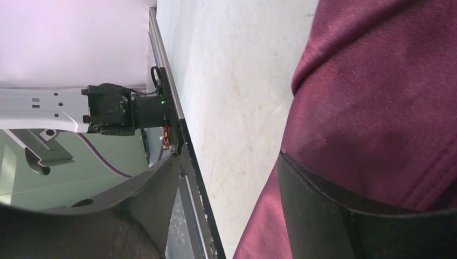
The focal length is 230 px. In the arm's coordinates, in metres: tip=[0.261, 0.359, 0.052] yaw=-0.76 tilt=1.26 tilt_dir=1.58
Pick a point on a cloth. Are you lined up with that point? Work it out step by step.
Cloth: at (370, 132)
Where the gripper would land if it went straight down: (278, 150)
Offset right in the image ≈ 0.071 m
Offset up in the image ≈ 0.024 m
Image right, in the arm's axes = (cos(yaw), sin(yaw)) = (cos(-0.76), sin(-0.76)) = (0.725, -0.689)
Image up, in the arm's axes = (-sin(yaw), cos(yaw)) = (0.689, 0.725)
Move = offset right · image right + offset up · image up = 0.071 · (0.725, -0.689) + 0.024 · (0.689, 0.725) = (0.068, -0.032) m
Goal = tip + move = (0.261, 0.359) + (0.068, -0.032) = (0.329, 0.327) m
Length of the move = √(0.068² + (-0.032)²) = 0.075 m
Lined up (within 0.02 m)? 0.075 ≥ 0.02, so no
